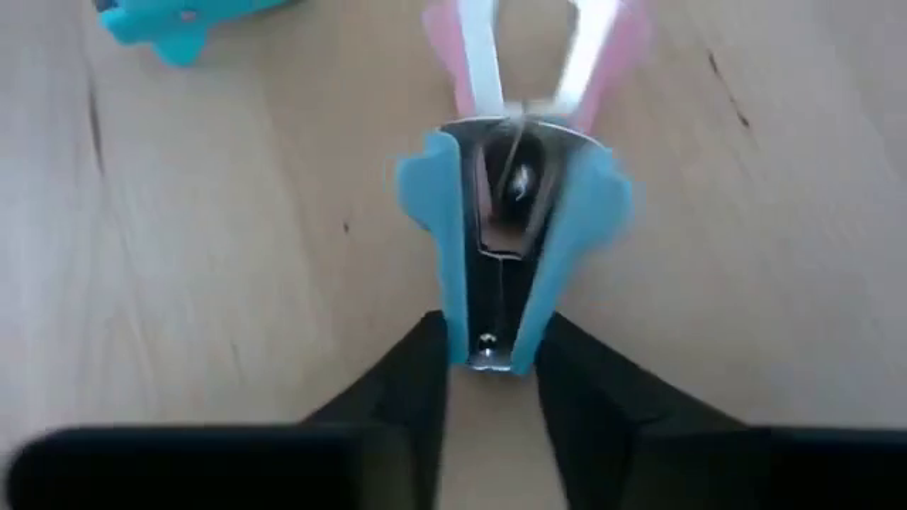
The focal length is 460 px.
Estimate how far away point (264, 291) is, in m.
0.118
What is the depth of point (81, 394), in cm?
12.0
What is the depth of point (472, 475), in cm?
10.7
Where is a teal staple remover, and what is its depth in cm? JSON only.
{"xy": [515, 189], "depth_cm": 8.8}
